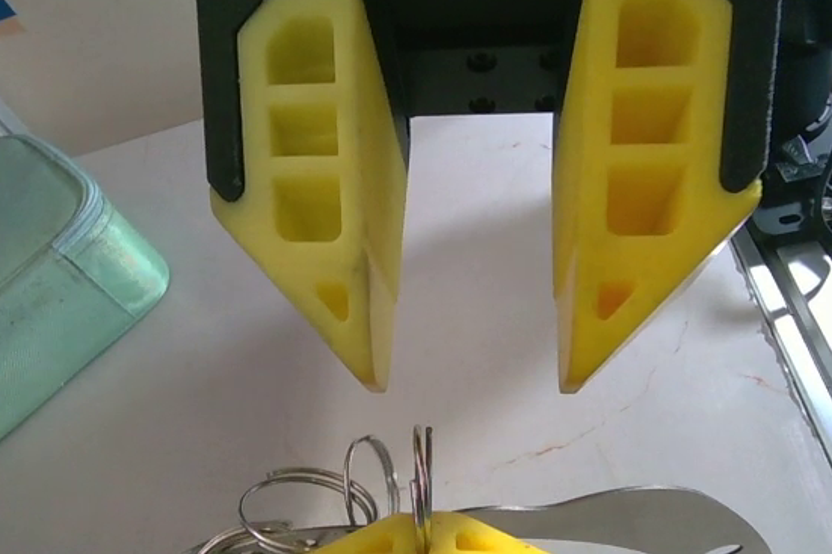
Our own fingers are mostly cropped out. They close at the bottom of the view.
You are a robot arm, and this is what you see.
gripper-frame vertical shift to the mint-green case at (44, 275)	down by 67 mm
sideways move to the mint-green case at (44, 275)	left by 251 mm
